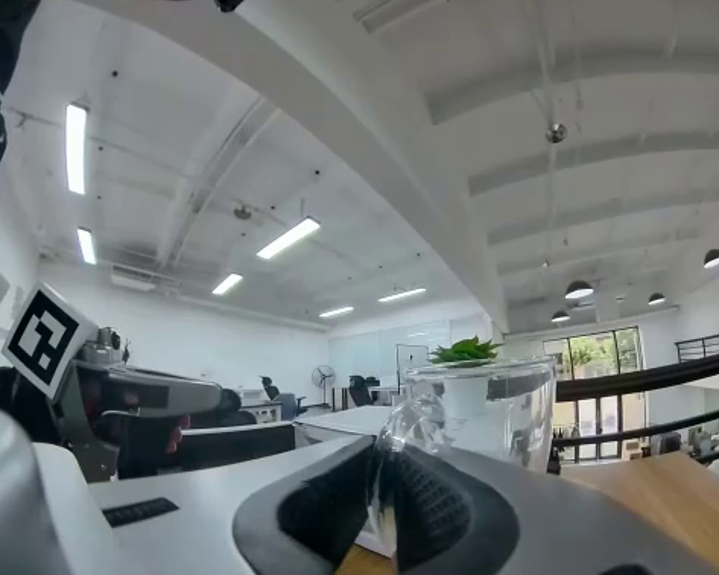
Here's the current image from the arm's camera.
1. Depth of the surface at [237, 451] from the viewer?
About 35.9 cm.
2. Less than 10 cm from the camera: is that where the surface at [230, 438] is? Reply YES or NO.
NO.
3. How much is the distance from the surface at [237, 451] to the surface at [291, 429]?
About 12.1 cm.
